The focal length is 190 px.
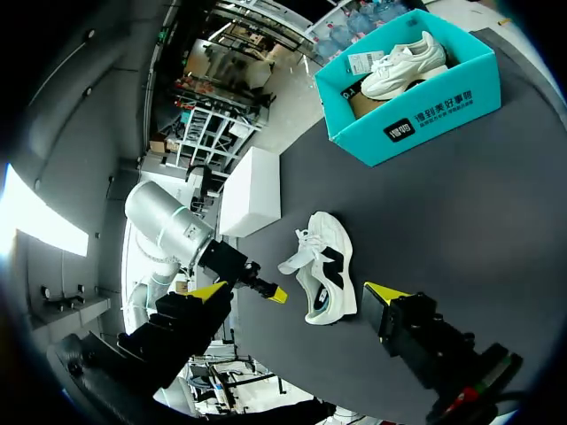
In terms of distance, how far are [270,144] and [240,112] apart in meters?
0.981

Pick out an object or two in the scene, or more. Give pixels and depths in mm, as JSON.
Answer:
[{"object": "sneaker", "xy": [327, 265], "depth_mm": 408}]

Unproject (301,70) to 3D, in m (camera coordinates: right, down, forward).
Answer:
(0.084, -2.601, 2.522)

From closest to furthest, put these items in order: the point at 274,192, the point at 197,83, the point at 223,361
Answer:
1. the point at 274,192
2. the point at 223,361
3. the point at 197,83

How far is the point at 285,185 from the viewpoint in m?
0.738

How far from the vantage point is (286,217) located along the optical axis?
2.278ft

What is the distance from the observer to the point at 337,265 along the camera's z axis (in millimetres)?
415

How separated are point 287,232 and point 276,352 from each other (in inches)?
19.79

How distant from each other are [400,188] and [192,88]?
3.479 meters

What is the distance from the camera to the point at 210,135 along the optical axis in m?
3.799

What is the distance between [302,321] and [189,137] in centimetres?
409.8

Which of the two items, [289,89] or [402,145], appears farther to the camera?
[289,89]

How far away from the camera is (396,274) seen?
0.342m

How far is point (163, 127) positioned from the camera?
2.514m

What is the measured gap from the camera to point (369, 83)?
0.379 m

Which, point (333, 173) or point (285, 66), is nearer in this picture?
point (333, 173)

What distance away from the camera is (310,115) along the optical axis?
206.3 cm

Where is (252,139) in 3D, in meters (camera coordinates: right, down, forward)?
(-0.917, -1.640, 3.570)
